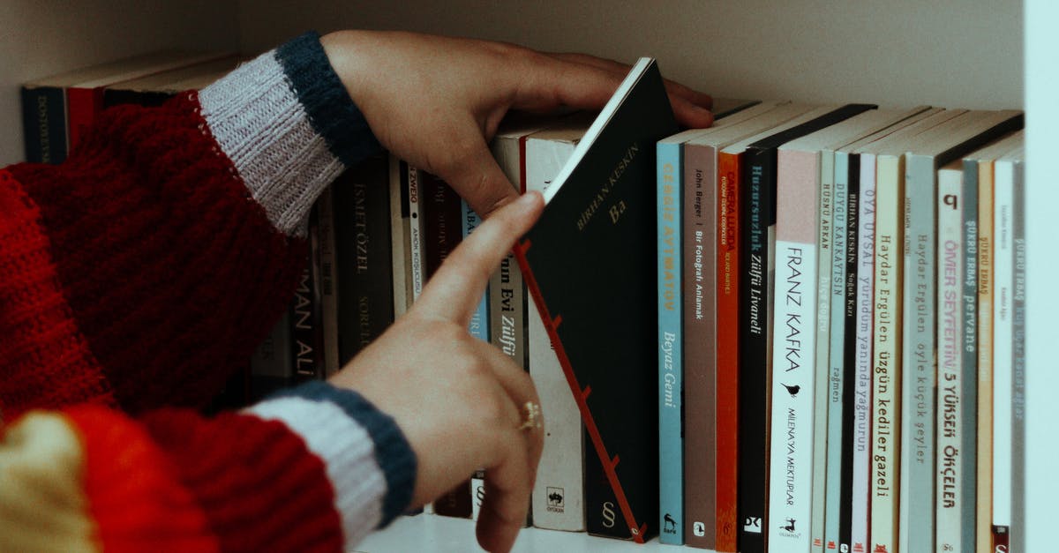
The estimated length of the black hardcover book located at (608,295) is 214 millimeters.
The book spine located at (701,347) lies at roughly 855 millimeters from the camera.
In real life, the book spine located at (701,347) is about 190 millimeters long.
